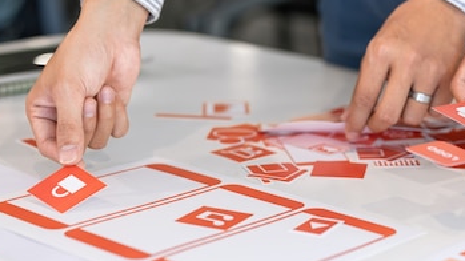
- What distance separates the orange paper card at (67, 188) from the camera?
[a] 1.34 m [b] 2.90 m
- a
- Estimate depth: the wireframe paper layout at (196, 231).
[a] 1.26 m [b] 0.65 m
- a
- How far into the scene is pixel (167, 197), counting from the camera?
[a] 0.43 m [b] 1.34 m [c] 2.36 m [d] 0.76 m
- b
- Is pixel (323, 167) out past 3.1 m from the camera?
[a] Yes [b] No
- b
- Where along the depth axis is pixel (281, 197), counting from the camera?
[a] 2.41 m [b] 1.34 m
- b
